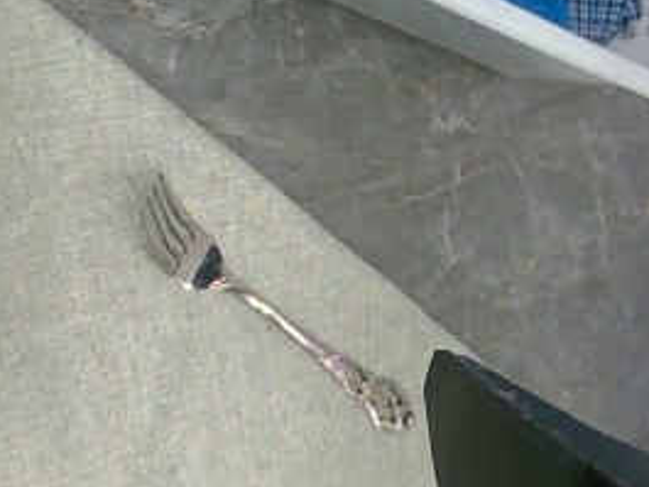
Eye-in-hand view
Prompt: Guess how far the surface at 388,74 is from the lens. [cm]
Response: around 51.3cm

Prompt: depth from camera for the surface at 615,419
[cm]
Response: around 63.0cm

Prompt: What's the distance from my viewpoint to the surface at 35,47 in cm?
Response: around 36.7cm

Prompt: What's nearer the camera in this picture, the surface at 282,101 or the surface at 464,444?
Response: the surface at 464,444

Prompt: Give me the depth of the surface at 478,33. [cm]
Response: around 46.6cm

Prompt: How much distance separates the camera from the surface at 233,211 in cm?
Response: around 43.0cm

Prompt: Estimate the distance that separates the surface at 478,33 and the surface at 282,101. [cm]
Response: around 9.6cm

